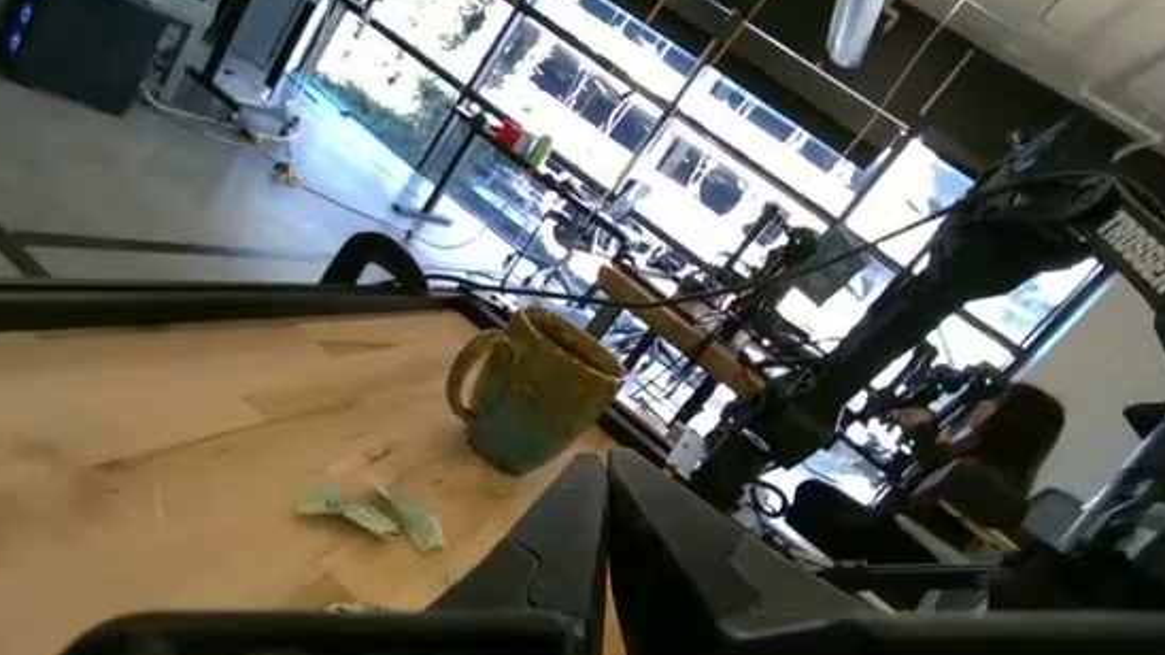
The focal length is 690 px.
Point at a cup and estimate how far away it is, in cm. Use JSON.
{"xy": [547, 385], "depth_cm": 50.3}
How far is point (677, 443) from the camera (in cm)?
83.8
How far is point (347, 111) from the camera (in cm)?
478.5
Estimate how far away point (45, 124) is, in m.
2.749
